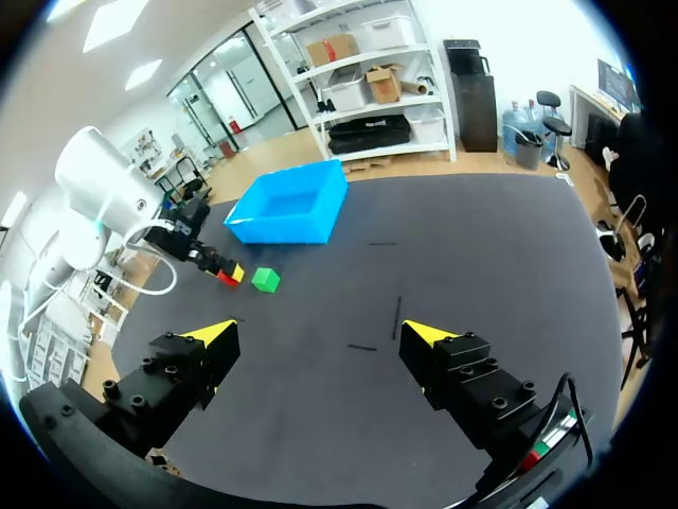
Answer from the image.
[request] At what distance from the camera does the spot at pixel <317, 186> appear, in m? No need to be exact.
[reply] 0.49 m
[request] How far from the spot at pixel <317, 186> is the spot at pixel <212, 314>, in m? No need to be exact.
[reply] 0.35 m
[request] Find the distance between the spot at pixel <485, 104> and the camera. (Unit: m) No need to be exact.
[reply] 1.14 m
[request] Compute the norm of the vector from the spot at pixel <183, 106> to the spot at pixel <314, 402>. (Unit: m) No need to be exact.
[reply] 5.37 m
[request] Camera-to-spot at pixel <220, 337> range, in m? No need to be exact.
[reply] 0.09 m
